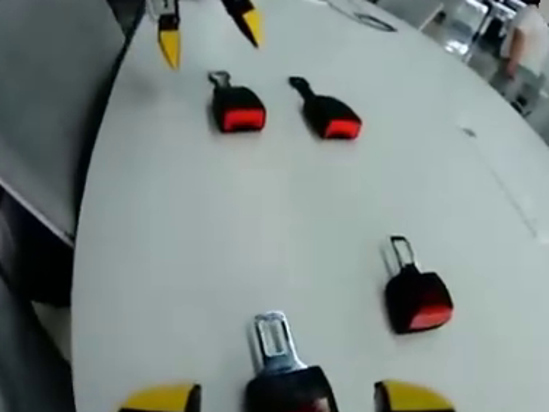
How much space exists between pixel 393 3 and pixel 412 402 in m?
2.023

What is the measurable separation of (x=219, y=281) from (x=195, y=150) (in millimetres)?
144

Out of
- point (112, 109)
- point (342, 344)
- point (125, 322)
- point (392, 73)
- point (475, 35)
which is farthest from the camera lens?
point (475, 35)

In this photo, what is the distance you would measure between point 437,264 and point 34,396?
379 mm

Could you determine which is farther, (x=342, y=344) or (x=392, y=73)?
(x=392, y=73)

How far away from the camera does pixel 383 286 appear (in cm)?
23.9

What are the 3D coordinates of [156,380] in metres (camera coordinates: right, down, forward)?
(-0.074, 0.106, 0.159)

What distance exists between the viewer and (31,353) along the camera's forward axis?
0.169 metres

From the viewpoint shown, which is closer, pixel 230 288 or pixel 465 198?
pixel 230 288

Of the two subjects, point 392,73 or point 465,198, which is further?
point 392,73

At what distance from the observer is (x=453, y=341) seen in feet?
0.710

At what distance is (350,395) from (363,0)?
1.935 m

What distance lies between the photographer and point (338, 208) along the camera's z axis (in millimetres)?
284

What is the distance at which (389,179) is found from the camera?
1.087ft

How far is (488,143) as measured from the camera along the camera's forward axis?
509 mm

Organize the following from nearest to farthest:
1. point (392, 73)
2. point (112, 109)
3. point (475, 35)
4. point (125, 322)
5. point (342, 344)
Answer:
point (125, 322) < point (342, 344) < point (112, 109) < point (392, 73) < point (475, 35)

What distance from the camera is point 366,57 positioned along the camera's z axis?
621mm

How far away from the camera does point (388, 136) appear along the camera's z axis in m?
0.396

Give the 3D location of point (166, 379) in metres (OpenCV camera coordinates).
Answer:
(-0.068, 0.105, 0.161)

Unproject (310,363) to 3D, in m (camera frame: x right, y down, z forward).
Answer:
(0.025, 0.105, 0.186)

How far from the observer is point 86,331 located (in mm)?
167

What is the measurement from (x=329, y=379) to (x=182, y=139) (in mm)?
260
